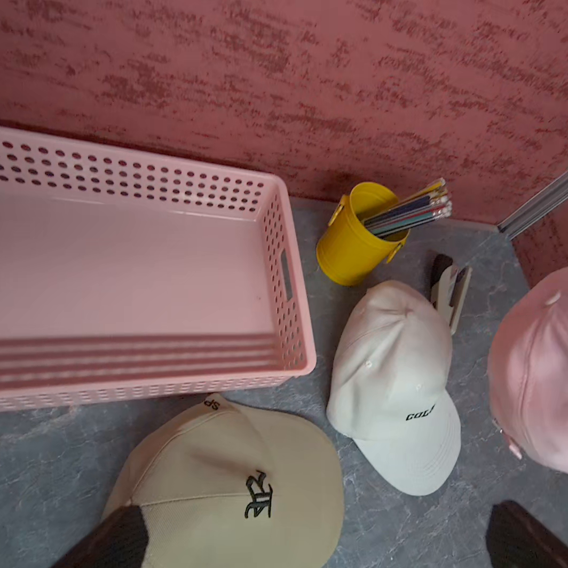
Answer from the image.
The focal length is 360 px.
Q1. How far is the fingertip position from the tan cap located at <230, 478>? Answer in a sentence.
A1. From the end effector fingertips to the tan cap located at <230, 478> it is 0.251 meters.

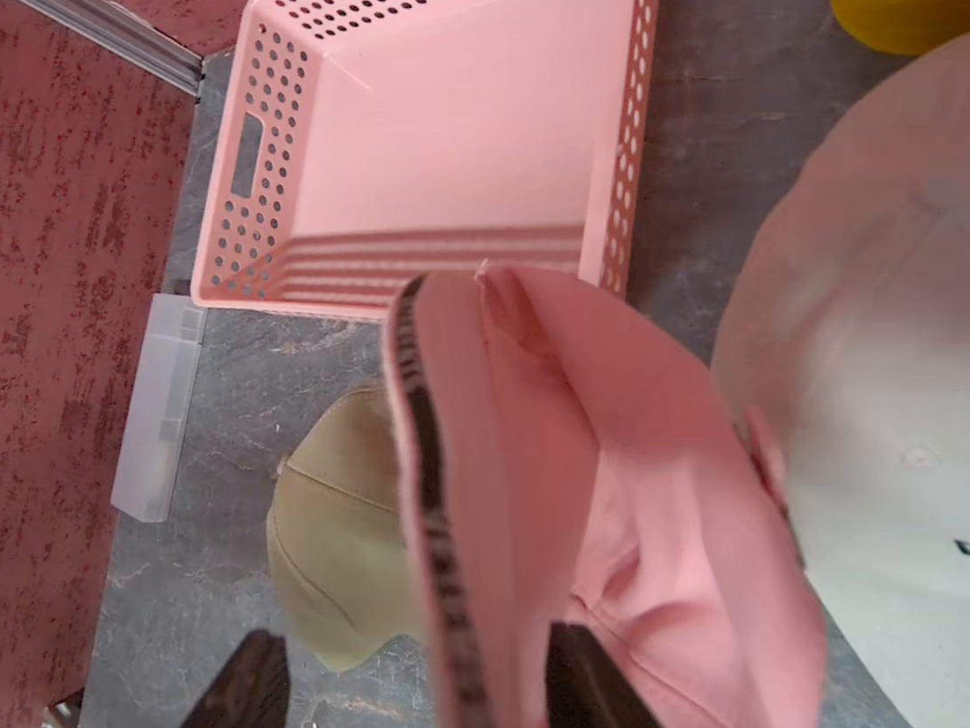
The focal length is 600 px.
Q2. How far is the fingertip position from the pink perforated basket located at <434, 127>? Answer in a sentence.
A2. From the end effector fingertips to the pink perforated basket located at <434, 127> it is 0.409 meters.

